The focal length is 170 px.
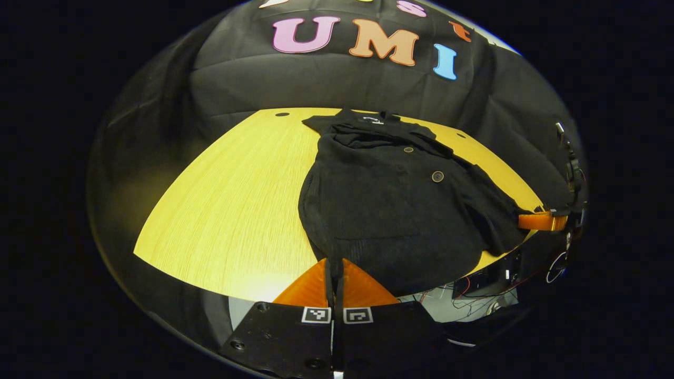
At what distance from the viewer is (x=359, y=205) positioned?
0.206 meters

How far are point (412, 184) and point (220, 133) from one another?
33.79 inches

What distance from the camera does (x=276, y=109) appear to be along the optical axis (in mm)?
588

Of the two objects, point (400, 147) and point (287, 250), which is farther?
point (400, 147)

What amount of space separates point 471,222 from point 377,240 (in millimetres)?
156

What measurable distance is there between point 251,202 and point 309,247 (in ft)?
0.341

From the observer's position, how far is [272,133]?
37.8 centimetres

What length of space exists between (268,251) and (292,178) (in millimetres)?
131

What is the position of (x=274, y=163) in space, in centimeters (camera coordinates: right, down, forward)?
(-10.9, -5.5, 27.1)

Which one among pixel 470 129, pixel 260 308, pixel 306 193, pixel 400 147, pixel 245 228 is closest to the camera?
pixel 260 308

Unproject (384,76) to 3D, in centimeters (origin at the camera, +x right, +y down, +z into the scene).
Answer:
(21.7, -60.1, 57.1)

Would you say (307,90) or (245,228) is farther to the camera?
(307,90)

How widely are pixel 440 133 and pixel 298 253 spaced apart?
676 millimetres

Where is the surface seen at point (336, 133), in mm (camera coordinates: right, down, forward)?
(0, -144, 346)

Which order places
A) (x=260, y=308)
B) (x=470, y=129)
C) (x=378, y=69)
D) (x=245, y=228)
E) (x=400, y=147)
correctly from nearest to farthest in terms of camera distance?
(x=260, y=308) < (x=245, y=228) < (x=400, y=147) < (x=378, y=69) < (x=470, y=129)

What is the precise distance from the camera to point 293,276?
135 millimetres

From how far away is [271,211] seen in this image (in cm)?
19.2

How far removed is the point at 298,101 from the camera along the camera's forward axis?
0.621 metres

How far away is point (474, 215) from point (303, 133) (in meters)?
0.405

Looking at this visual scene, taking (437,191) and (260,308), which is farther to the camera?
(437,191)

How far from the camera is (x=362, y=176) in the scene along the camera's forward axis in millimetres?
249

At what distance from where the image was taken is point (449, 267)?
5.44 inches

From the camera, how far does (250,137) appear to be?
35.9 centimetres
